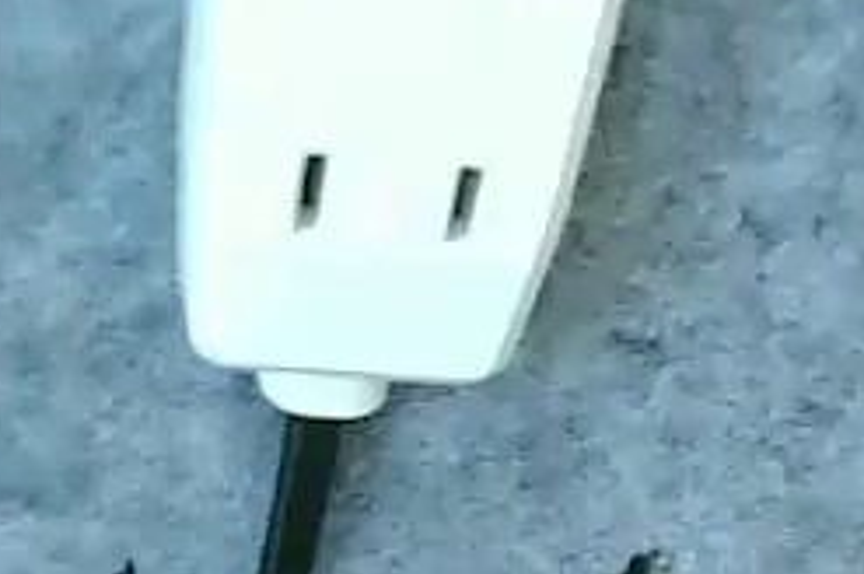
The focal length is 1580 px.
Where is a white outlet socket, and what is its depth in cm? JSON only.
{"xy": [400, 43], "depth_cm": 11.3}
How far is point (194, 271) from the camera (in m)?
0.126
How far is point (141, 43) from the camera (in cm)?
13.2
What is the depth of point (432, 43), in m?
0.113
